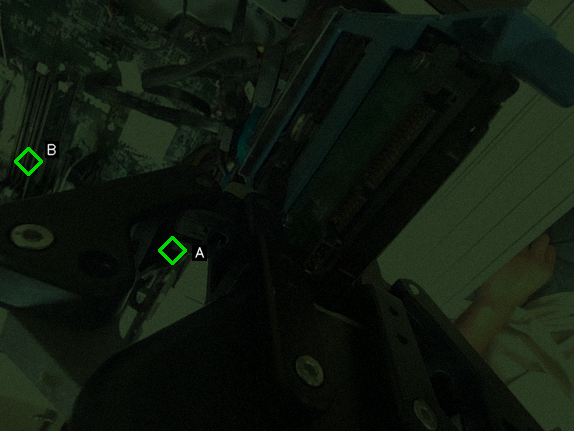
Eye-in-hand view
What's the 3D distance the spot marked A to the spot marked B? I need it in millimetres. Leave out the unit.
341
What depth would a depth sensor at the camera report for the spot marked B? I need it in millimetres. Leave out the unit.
351
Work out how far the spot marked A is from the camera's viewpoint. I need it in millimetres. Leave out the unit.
102
